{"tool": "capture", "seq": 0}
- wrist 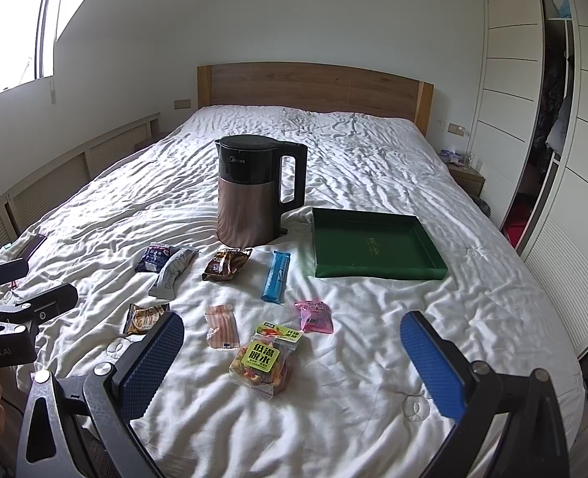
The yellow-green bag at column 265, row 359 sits 0.3m from the camera.
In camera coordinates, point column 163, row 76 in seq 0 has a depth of 1.7m.
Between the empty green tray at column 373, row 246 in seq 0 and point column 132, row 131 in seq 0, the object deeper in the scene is point column 132, row 131 in seq 0.
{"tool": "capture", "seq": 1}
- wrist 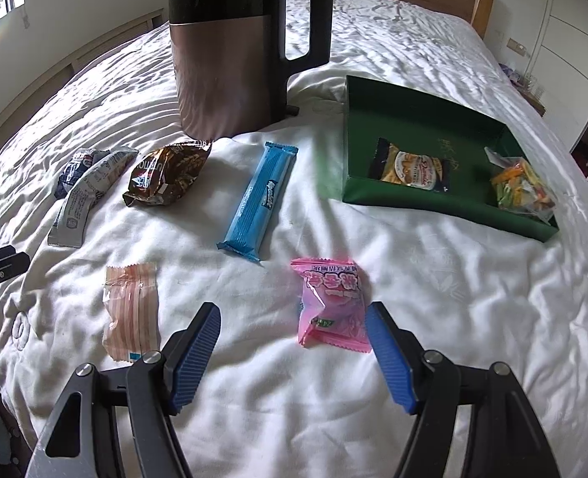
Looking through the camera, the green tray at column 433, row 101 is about 0.3m away.
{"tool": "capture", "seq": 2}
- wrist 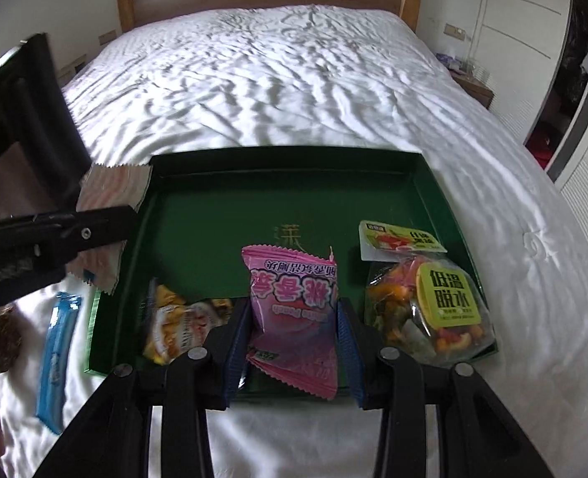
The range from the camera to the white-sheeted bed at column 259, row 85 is 0.4m.
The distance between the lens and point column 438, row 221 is 0.2m.
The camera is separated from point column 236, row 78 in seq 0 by 1.7m.
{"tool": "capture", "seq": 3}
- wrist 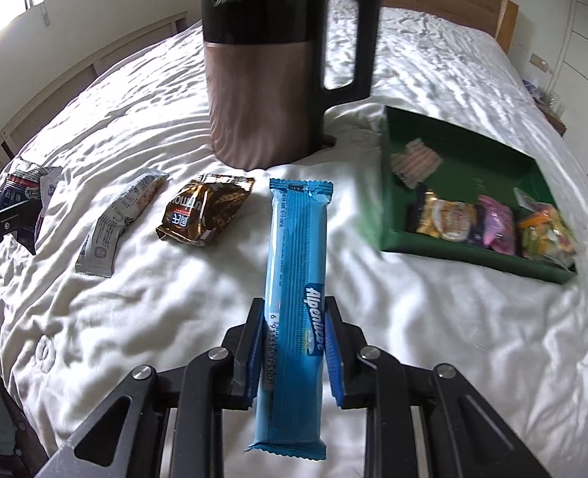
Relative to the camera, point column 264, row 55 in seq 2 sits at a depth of 0.6m.
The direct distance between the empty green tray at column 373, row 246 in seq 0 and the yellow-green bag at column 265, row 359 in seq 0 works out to 0.4m.
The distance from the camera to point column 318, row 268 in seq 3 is 0.1m.
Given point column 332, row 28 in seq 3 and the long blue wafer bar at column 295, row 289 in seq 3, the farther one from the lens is point column 332, row 28 in seq 3.
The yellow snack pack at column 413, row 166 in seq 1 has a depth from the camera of 0.2m.
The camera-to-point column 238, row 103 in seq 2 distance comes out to 0.4m.
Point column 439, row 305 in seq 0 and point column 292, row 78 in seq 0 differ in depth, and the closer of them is point column 439, row 305 in seq 0.
